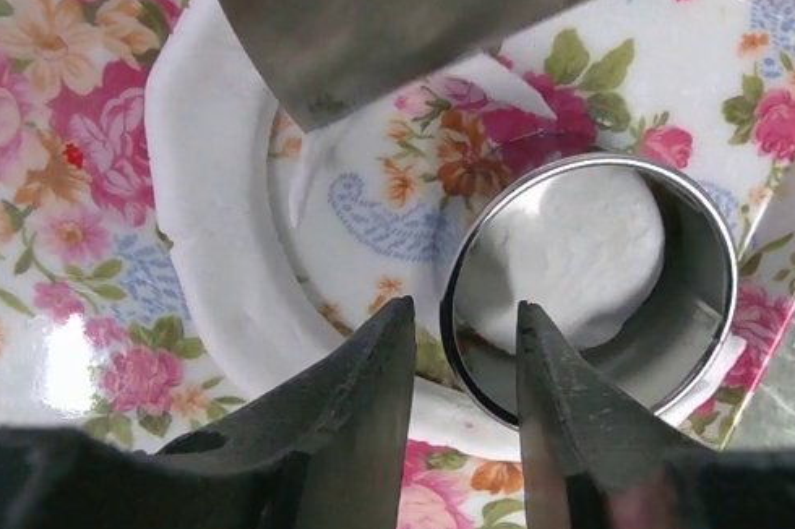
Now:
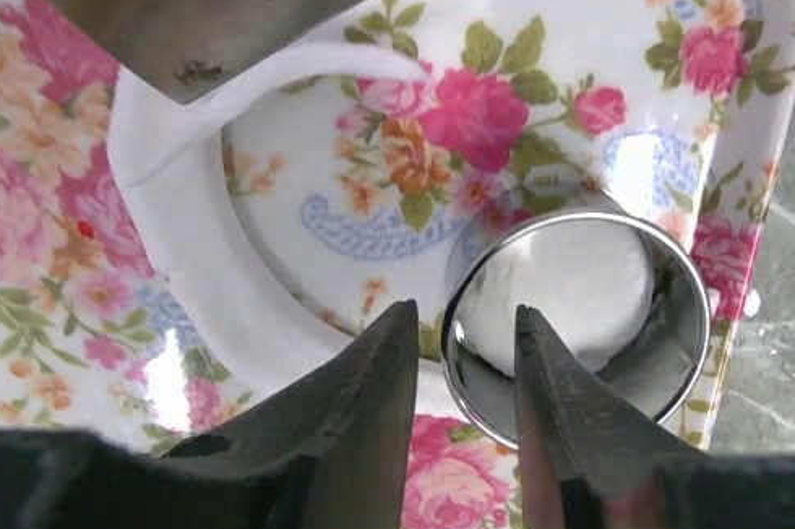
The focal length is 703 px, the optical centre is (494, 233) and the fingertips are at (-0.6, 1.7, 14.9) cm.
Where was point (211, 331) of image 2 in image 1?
[206, 314]
